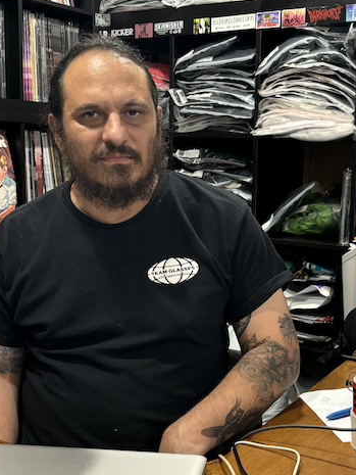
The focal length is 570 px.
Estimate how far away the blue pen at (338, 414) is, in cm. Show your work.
Opposite edges: (326, 418), (351, 411)
Physical size across the line of sight ≈ 5.5 cm
Apparent size = sqrt((351 - 326)^2 + (418 - 411)^2) = 26 px
Depth = focal length * physical size / apparent size = 570 * 5.5 / 26 = 120.6 cm
